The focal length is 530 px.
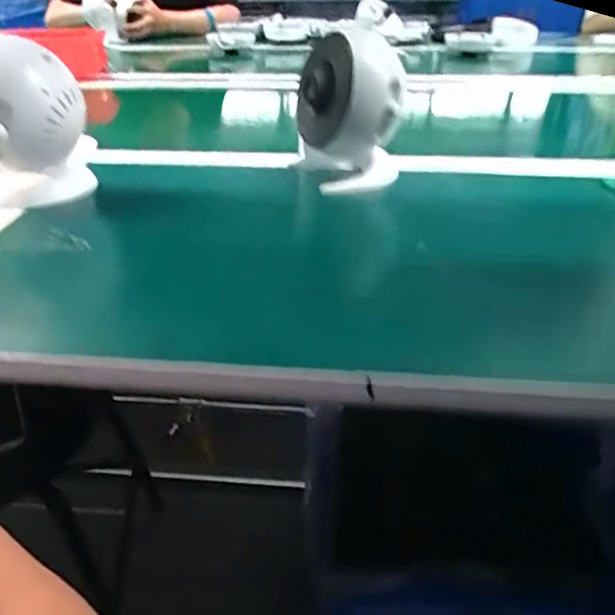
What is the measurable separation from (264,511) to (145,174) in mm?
767

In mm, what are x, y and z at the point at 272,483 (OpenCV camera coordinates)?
(-74, 371, 1122)

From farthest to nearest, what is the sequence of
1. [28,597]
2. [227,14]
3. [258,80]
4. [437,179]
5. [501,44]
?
[227,14] → [501,44] → [258,80] → [437,179] → [28,597]

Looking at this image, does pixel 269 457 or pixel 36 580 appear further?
pixel 269 457

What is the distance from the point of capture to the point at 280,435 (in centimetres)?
109.8

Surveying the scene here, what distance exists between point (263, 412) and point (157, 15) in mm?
1282

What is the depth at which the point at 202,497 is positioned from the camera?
3.630ft

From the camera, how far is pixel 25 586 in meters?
0.240

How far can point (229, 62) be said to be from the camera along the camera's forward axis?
4.780 ft

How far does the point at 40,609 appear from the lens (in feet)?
0.785

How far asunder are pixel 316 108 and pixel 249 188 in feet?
0.352

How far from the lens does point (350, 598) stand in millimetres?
961

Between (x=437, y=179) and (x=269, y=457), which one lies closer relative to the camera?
(x=437, y=179)

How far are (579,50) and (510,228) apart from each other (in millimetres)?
1031

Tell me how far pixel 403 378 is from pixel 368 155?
0.330 metres

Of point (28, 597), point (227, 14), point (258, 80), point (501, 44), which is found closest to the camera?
point (28, 597)

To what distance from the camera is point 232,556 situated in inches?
41.37

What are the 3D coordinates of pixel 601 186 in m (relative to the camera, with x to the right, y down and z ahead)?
(0.285, -0.117, 0.518)

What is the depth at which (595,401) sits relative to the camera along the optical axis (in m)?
0.275

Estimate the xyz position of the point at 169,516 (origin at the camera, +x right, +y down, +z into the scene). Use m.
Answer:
(-0.281, 0.426, 1.088)

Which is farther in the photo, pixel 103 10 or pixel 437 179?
pixel 103 10

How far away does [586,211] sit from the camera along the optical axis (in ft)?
1.611

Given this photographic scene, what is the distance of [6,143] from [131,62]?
1.432 m
